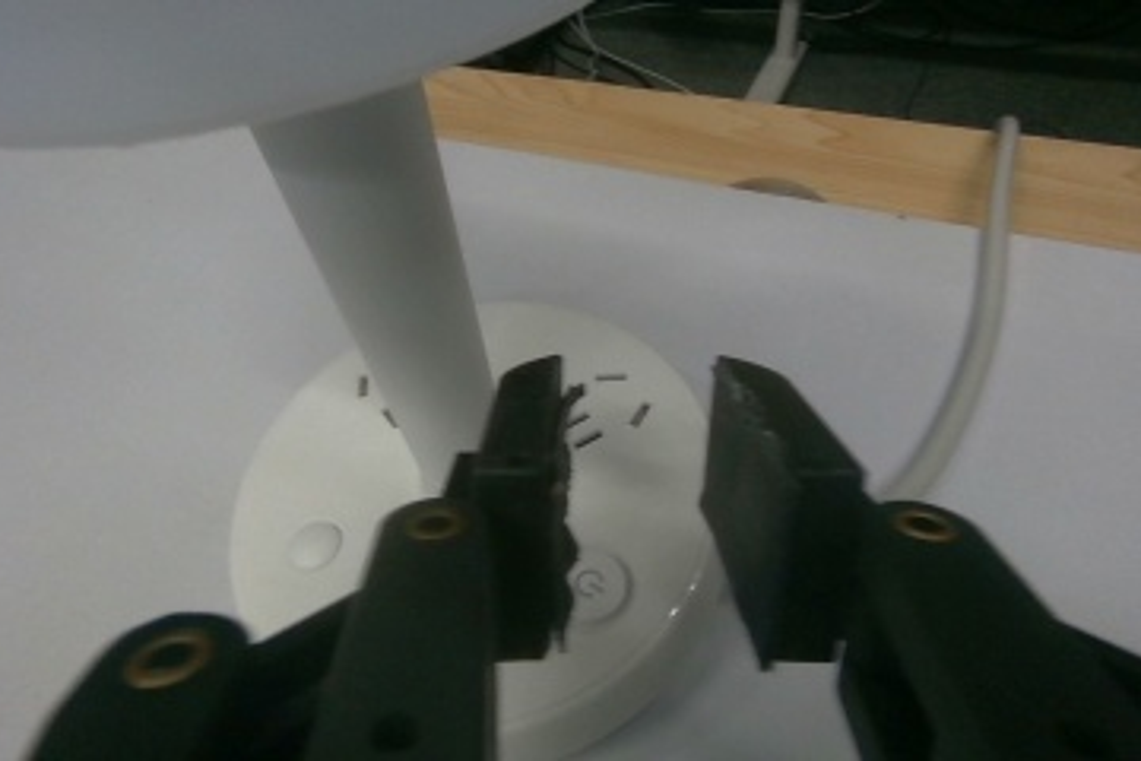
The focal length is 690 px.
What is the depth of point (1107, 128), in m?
1.196
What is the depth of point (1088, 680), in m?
0.052
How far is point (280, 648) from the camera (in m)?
0.066
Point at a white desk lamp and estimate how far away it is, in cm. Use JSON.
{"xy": [324, 58], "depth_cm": 5.4}
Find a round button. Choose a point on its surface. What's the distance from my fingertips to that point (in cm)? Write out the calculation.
Where the fingertips would meet: at (623, 420), depth ~ 11.2 cm
Round button: at (600, 578), depth ~ 14.2 cm
Ahead = object depth - fingertip depth = 14.2 - 11.2 = 3.0 cm
Right of the fingertips ~ -0.2 cm
Down from the fingertips ~ 3.4 cm
Distance = sqrt(ahead**2 + right**2 + down**2) = sqrt(3.0**2 + (-0.2)**2 + 3.4**2) = 4.5 cm
